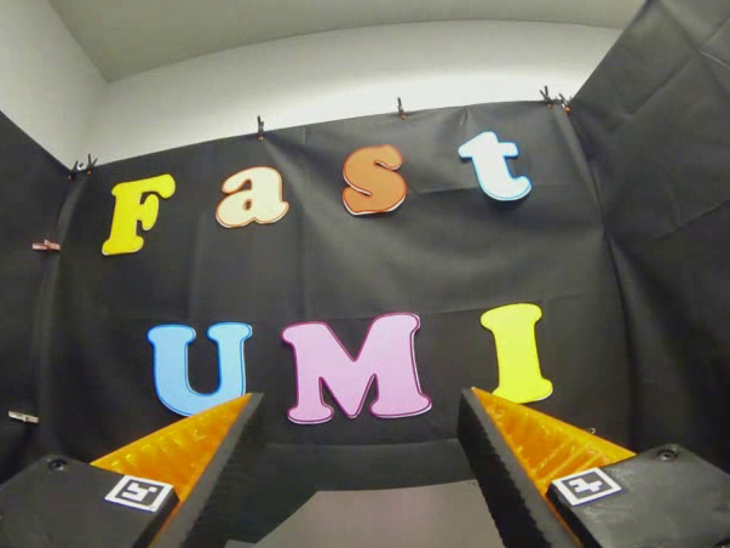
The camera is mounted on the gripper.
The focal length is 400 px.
- How much distance separates the camera from point [210, 332]? Reply in plain English.
- I'd estimate 712 millimeters.
- Give me the depth of point [634, 146]. Reply in plain English.
- 665 millimeters or so.
- From the camera's point of view, is point [448, 360] or point [551, 221] farther away? Reply in plain English.
- Point [551, 221] is further.
- please estimate depth for point [225, 50]
Reply in plain English.
- Somewhere near 1886 millimeters.
- What's the as-the-crow-flies distance from point [634, 146] to point [448, 360]? Reply in plain English.
- roughly 642 millimeters
- How much is the distance from point [551, 221] to point [210, 332]? Reply in plain English.
- 736 millimeters or so.
- distance point [499, 38] and point [225, 50]
Reply in plain English.
- ~1579 millimeters
